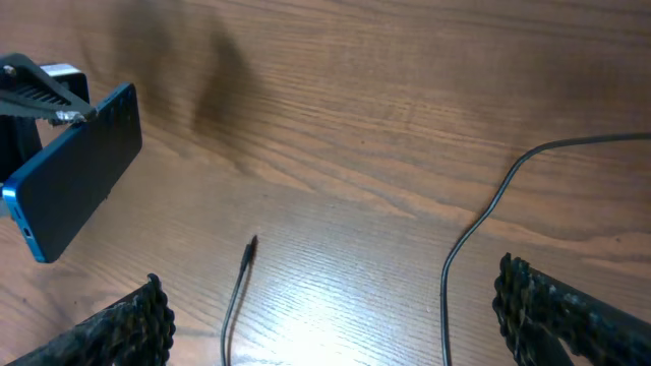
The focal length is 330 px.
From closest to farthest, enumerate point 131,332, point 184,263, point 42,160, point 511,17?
point 131,332 → point 42,160 → point 511,17 → point 184,263

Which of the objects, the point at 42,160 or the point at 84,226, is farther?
the point at 84,226

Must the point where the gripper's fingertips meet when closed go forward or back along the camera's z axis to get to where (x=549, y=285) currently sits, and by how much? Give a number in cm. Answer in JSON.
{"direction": "back", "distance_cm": 1.9}

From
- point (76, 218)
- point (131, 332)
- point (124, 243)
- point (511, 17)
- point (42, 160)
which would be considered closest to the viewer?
point (131, 332)

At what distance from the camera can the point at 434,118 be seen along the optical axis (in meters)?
0.321

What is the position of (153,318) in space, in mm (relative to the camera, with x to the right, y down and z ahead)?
(-46, 37, 89)

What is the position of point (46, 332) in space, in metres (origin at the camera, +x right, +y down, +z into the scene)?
(-0.376, 0.206, 0.445)

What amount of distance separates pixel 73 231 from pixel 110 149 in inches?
2.83

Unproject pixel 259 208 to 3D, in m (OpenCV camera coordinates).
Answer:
(-0.069, 0.031, 0.367)

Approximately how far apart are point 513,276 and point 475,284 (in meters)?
0.239

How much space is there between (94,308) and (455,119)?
492mm

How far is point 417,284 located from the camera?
0.313m

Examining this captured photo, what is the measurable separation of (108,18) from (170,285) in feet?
1.233

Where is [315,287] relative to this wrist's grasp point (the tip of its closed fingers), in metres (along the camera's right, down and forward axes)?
(-0.007, 0.075, 0.247)

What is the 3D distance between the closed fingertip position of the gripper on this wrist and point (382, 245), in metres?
0.240

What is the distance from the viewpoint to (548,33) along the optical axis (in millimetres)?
298

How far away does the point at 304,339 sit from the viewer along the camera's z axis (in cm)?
34.1

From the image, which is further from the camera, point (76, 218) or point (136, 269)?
point (136, 269)

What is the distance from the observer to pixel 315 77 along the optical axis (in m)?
0.360

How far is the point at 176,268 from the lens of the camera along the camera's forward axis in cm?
39.3

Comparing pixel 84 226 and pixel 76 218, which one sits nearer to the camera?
pixel 76 218

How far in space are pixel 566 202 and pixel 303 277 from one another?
253 mm

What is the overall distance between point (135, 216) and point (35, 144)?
14.8 centimetres

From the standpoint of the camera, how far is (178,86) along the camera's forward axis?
1.352 ft

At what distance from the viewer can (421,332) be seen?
30.9cm

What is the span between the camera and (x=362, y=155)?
33.9 cm

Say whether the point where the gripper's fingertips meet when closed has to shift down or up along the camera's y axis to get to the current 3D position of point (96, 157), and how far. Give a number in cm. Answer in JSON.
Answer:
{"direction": "up", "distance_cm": 5.4}
